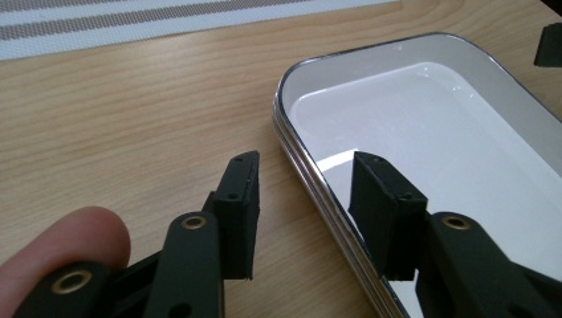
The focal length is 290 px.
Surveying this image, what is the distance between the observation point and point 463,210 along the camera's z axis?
0.156 m

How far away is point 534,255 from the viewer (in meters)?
0.148

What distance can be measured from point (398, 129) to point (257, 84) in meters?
0.090

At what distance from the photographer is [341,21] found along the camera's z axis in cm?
22.2

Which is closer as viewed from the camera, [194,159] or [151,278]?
[151,278]

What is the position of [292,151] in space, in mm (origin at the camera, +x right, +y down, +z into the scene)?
(6, -3, 135)

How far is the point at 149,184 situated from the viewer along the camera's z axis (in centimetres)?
12.7

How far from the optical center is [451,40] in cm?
19.4

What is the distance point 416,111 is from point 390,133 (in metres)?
0.030

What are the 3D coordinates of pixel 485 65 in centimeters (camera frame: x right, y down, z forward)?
(14.1, -6.4, 19.5)

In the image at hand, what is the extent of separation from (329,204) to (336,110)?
86mm

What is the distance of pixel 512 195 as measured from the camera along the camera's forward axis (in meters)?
0.169

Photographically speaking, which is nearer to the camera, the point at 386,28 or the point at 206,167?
the point at 206,167

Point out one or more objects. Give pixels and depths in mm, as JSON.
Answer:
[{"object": "tray", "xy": [430, 133], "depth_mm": 180}]

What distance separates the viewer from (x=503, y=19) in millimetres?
287

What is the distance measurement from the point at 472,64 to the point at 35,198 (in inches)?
10.33

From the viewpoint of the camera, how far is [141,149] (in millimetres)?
135

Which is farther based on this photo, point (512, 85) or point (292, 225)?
point (512, 85)
